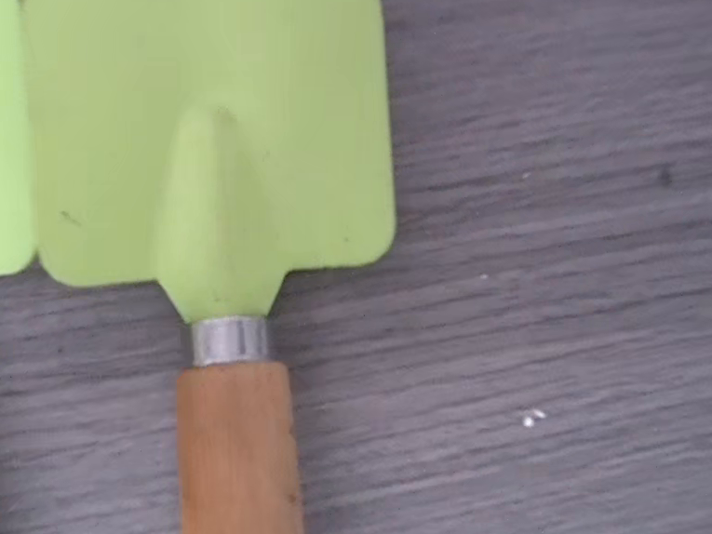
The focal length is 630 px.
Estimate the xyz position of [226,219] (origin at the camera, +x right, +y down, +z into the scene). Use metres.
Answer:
(-0.028, -0.009, 0.129)

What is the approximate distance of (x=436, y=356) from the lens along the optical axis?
146 millimetres

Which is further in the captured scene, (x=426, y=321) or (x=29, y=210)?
(x=426, y=321)

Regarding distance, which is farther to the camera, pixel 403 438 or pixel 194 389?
pixel 403 438

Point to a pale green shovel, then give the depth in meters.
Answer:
[210, 45], 0.130 meters

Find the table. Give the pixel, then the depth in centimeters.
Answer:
(610, 283), 15.4 centimeters

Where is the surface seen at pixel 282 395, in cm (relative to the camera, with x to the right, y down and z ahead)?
(-1.5, 2.3, 12.1)

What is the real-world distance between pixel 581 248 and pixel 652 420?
4.0cm

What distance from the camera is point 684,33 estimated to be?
15.7cm

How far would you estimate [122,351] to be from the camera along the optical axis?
0.434 ft

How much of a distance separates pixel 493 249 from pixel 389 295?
2.6 cm

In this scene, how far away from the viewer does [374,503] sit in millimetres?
143

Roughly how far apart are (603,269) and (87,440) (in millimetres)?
122

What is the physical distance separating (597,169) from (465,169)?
0.031 m

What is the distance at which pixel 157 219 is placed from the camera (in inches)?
4.98

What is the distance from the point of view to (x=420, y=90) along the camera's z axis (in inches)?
5.72

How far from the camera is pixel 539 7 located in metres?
0.151

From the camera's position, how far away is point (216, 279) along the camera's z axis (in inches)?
5.00
